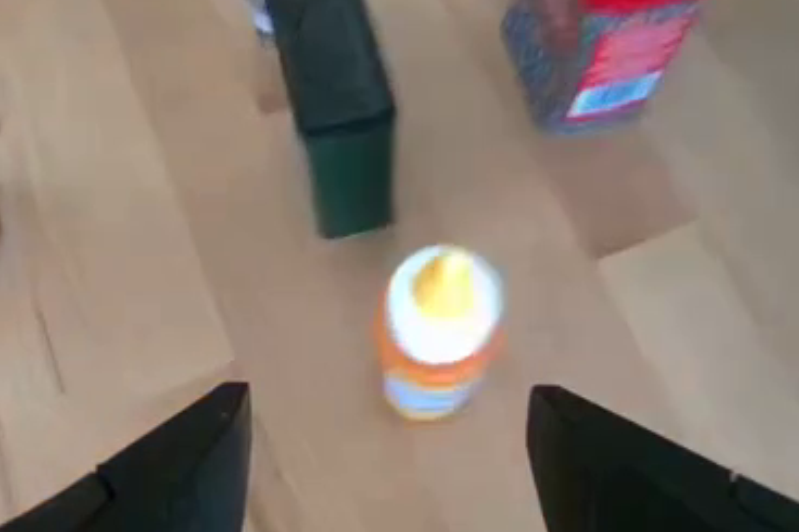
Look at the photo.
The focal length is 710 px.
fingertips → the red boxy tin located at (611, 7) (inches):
6.8
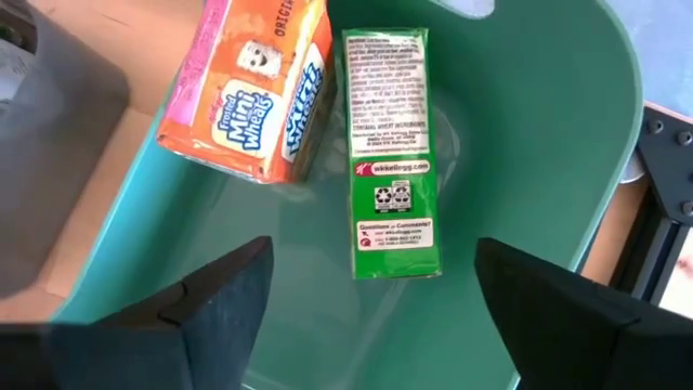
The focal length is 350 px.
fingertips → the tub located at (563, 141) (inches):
3.9
